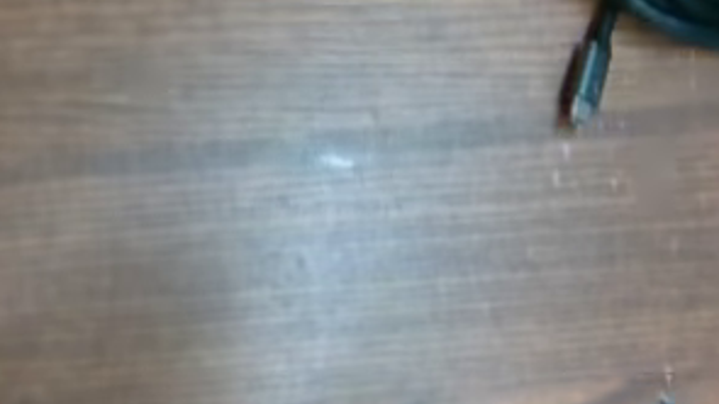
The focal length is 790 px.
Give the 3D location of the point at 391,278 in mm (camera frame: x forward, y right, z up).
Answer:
(265, 9, -25)

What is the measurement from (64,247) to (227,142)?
0.208 feet

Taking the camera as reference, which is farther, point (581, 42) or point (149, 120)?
point (581, 42)

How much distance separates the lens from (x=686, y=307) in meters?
0.283

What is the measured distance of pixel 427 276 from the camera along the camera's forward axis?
0.268 m

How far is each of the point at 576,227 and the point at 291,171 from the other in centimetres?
9.8

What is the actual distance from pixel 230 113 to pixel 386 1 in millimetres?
68

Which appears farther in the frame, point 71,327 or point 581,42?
point 581,42

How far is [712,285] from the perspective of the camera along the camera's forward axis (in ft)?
0.937

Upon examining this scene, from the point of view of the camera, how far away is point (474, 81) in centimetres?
28.1

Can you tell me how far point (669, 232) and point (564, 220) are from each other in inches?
1.44

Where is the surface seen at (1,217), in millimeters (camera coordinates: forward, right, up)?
(244, -116, -5)

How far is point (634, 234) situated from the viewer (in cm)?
28.3

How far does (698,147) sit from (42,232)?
0.740ft

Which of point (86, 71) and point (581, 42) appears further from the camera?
point (581, 42)

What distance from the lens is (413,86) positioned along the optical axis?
276mm

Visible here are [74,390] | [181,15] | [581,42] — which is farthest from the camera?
[581,42]

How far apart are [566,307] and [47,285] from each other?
17.1 centimetres

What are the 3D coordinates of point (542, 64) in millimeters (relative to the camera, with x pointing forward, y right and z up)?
(287, 62, 48)

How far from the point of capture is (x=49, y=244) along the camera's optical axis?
0.806 feet

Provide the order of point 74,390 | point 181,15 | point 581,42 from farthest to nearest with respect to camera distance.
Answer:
point 581,42, point 181,15, point 74,390

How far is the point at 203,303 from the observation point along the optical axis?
25.2cm

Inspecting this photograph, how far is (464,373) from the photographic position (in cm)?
26.5
